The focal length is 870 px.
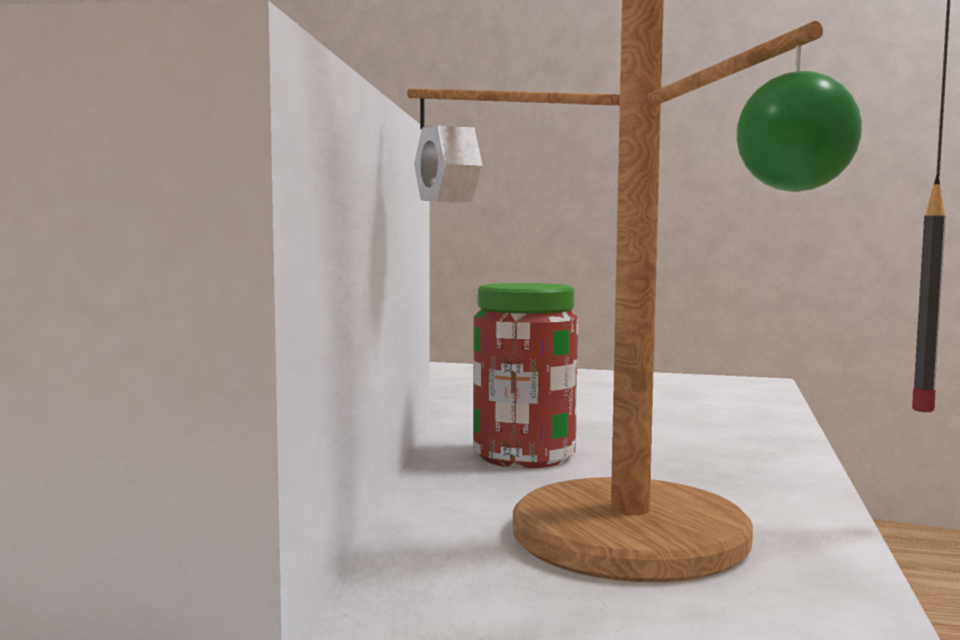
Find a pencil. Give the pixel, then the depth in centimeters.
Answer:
(929,302), 42.4 centimeters

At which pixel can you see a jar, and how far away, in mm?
(525, 374), 529 mm

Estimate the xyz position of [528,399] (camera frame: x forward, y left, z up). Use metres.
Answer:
(0.531, -0.030, -0.049)

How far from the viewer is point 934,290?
0.42m

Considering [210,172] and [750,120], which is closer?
[210,172]

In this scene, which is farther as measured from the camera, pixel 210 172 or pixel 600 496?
pixel 600 496

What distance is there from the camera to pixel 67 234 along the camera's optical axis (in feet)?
0.93

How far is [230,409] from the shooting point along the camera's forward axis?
0.28 meters

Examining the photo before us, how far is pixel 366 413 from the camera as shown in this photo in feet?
1.41

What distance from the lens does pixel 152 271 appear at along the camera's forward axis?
0.926 ft

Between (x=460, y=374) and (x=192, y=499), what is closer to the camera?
(x=192, y=499)

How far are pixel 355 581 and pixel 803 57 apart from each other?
2.49 metres

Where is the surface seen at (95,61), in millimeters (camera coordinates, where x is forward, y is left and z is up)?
(276, 122, 82)

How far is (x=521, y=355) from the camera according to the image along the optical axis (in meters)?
0.53

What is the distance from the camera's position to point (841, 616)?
1.109ft

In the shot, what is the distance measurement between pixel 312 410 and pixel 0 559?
11.6 cm

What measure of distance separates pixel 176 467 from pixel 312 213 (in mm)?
103

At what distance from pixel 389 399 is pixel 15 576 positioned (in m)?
0.23

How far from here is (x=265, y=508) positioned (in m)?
0.29
